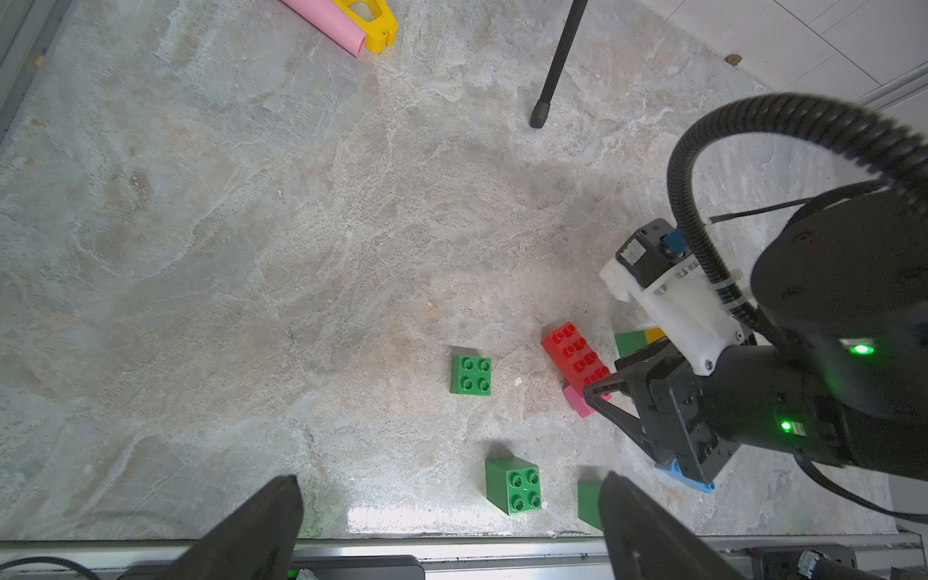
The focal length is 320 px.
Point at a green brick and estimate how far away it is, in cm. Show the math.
Pixel: (514, 478)
Edge pixels: (486, 487), (539, 483)
Apparent size = sqrt((539 - 486)^2 + (487 - 483)^2) = 53 px
Real size: about 4.5 cm
Distance = focal length * real size / apparent size = 320 * 4.5 / 53 = 27.2 cm
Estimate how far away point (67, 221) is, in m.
0.221
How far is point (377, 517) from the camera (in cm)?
25.4
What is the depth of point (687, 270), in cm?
20.1
